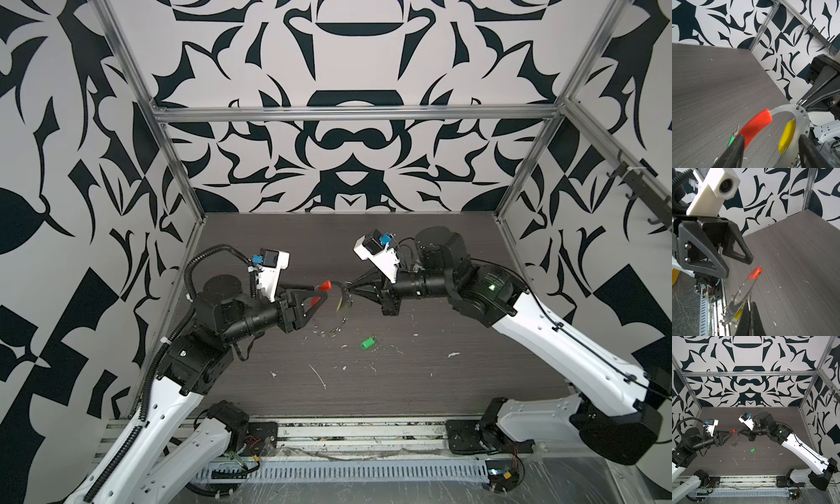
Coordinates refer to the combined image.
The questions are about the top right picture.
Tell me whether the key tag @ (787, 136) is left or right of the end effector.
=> right
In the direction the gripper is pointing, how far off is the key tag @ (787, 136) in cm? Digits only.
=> 2.1
